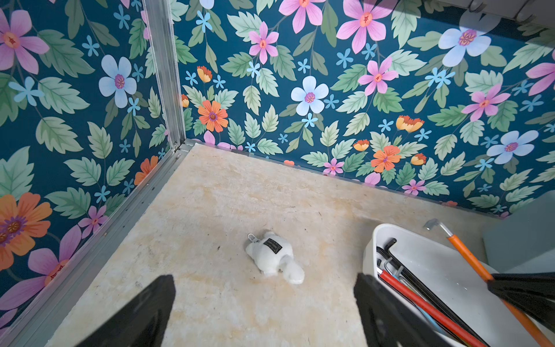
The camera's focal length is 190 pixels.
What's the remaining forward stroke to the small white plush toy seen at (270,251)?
It's 172 millimetres.
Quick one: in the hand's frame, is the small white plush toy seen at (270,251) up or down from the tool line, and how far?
It's 165 millimetres down in the gripper's frame.
